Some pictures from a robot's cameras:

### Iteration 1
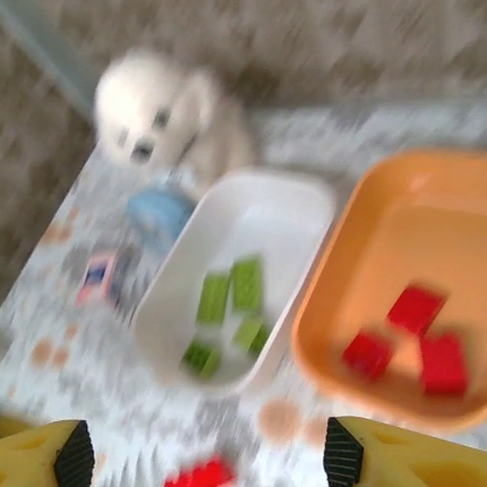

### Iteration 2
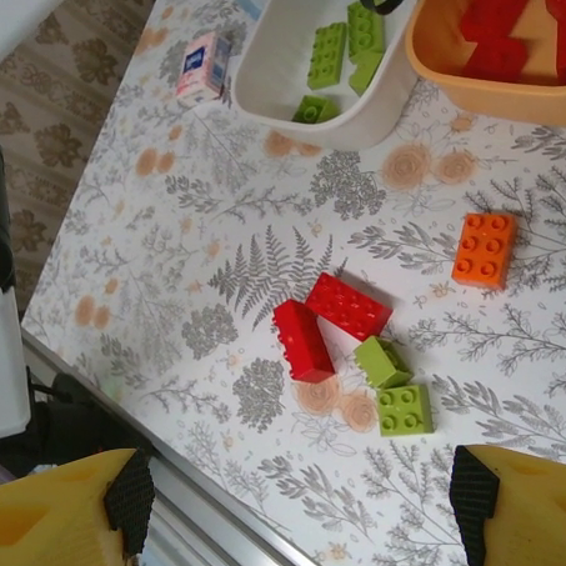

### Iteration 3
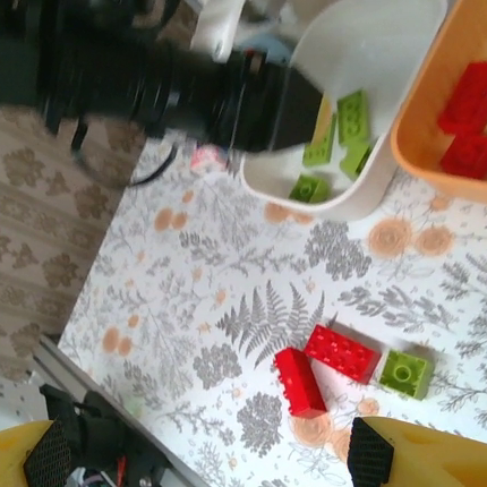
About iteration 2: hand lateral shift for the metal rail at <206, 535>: 8 cm to the left
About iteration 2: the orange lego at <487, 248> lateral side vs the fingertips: right
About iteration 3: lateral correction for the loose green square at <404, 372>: right
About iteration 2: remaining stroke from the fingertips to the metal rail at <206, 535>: 22 cm
